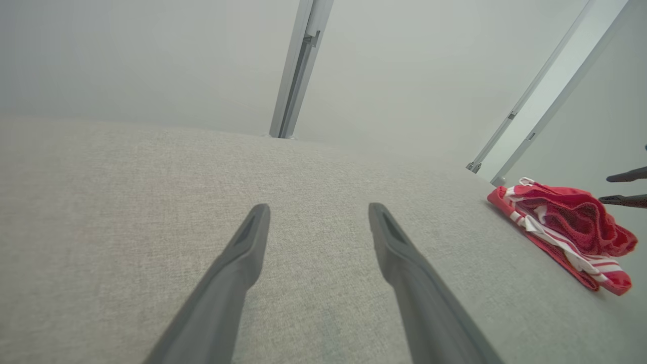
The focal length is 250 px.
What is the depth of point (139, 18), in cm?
39.7
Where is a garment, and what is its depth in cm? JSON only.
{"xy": [564, 220], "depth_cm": 31.8}
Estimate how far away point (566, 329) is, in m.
0.209
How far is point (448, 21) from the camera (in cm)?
65.7
